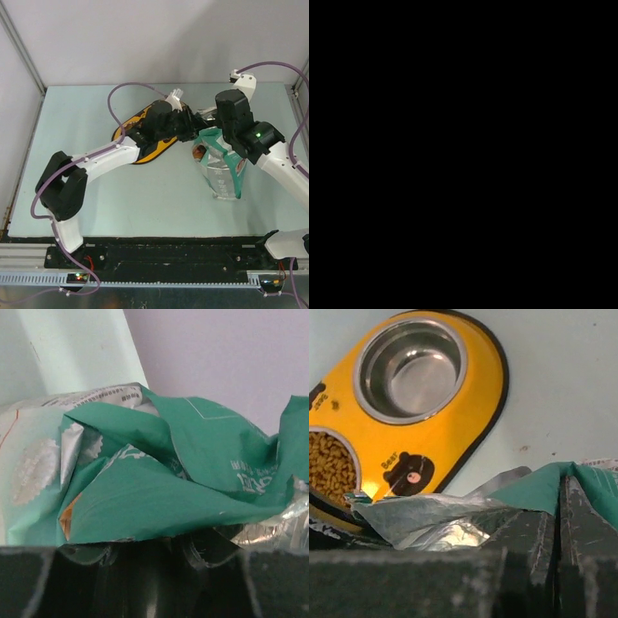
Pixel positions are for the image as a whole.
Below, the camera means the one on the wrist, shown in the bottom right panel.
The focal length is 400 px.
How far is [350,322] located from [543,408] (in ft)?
0.963

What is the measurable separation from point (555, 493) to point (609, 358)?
15.08 inches

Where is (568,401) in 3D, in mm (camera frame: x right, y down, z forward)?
(121, -72, 453)

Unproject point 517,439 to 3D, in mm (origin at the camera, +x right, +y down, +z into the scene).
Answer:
(62, -27, 462)

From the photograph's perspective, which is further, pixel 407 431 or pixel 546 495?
pixel 407 431

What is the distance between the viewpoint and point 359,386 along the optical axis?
1.602 feet

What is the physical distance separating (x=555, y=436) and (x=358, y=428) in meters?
0.217

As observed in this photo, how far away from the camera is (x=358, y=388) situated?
488 millimetres

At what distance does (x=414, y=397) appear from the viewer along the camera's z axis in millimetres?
510

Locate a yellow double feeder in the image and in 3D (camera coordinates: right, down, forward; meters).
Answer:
(452, 428), at (-0.010, -0.039, 0.453)

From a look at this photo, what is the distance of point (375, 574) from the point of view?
0.122ft

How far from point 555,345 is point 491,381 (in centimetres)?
9.3

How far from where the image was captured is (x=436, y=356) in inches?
20.02

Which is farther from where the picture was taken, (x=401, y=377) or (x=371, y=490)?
(x=401, y=377)

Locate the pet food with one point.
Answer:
(313, 464)

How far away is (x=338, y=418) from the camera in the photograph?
48.6 cm

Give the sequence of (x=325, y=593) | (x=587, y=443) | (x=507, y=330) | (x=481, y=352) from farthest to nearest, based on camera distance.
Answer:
(x=507, y=330)
(x=481, y=352)
(x=587, y=443)
(x=325, y=593)

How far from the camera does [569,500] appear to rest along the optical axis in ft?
0.366

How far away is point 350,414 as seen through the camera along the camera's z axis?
0.482 metres
